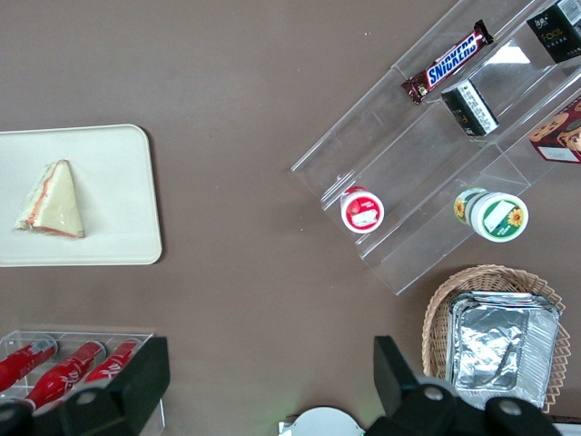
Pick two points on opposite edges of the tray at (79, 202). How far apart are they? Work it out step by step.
True size ≈ 24.5 cm
Endpoints: (78, 128), (80, 264)
Size in the image = √((80 − 78)² + (264 − 128)²) = 136 px
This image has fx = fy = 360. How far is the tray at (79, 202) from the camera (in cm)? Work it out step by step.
Depth = focal length × true size ÷ size in the image = 360 × 24.5 ÷ 136 = 64.9 cm
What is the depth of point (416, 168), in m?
0.58
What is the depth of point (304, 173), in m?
0.60
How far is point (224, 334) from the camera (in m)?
0.67
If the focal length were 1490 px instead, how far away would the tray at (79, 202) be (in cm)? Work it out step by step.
Depth = focal length × true size ÷ size in the image = 1490 × 24.5 ÷ 136 = 268.4 cm
